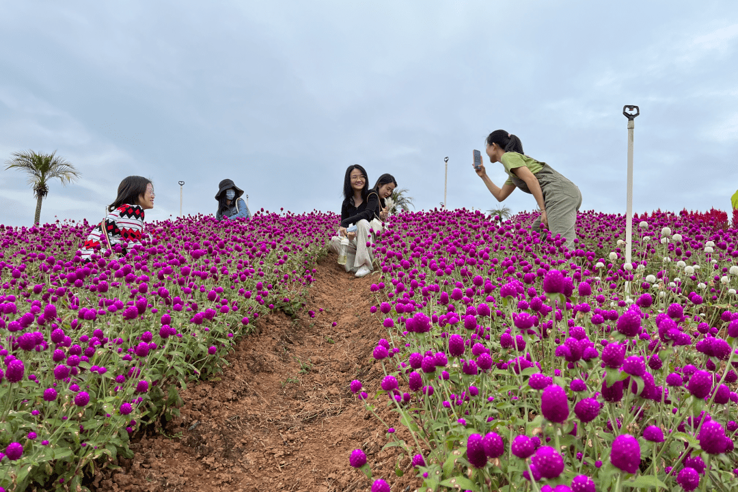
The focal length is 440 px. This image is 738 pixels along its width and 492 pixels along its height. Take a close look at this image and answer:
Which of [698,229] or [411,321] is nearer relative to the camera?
[411,321]

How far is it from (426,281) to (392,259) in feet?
2.39

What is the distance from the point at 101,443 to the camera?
295 centimetres

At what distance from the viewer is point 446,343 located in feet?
11.7

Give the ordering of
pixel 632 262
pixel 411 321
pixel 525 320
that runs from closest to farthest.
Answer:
1. pixel 525 320
2. pixel 411 321
3. pixel 632 262

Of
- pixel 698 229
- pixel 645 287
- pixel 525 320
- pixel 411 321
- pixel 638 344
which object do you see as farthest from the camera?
pixel 698 229

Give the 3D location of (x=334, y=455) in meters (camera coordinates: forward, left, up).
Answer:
(3.77, 0.30, -1.81)

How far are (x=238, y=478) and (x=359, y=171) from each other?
284 inches

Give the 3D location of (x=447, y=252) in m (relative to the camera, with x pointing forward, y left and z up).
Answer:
(6.48, -1.17, -0.10)

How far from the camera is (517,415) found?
2561 millimetres

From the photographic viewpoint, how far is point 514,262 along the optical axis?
6148 mm

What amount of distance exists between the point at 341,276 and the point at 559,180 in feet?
16.8

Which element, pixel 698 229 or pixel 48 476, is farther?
pixel 698 229

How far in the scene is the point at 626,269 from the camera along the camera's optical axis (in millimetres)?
5070

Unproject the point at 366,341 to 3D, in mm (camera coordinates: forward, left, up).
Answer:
(6070, 33, -1324)

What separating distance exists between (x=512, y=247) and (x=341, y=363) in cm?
366

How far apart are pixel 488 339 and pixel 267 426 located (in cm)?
238

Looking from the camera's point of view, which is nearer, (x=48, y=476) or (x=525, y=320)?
(x=525, y=320)

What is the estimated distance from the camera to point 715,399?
2207 millimetres

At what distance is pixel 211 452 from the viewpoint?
3.89 meters

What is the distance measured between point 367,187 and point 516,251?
397 centimetres

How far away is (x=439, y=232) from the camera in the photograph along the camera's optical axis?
8.71m

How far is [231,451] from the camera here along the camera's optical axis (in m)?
3.97
